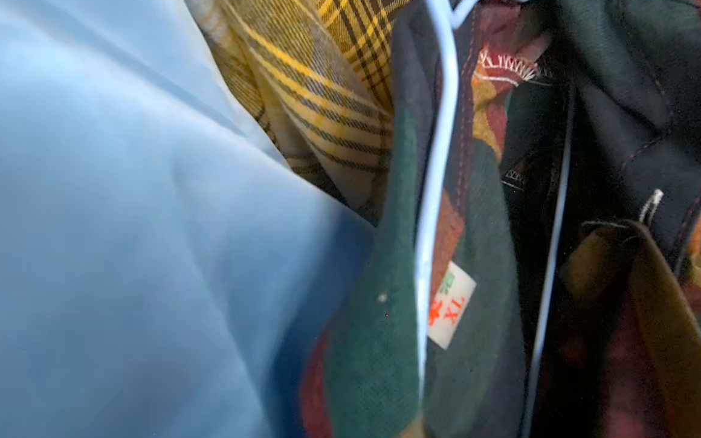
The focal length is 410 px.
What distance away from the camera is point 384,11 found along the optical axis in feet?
0.76

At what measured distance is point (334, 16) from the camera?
0.684 feet

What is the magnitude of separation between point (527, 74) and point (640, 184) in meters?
0.07

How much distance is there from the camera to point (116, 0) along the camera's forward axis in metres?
0.11

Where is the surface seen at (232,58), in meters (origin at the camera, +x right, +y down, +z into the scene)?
(-0.038, -0.049, 0.139)

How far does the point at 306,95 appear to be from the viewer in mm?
144

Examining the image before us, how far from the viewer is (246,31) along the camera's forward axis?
12.7cm

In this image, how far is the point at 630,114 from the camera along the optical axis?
175mm

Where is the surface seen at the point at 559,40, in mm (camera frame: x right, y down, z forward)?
(102, -81, 188)

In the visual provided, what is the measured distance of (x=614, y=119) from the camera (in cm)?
17.5

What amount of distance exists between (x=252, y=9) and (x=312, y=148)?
0.162ft

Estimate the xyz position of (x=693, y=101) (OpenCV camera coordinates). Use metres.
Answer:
(0.148, -0.047, 0.160)

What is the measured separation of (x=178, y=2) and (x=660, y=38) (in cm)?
18.6

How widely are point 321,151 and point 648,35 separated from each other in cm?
14.8

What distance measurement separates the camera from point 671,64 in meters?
0.16

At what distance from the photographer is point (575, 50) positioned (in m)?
0.18
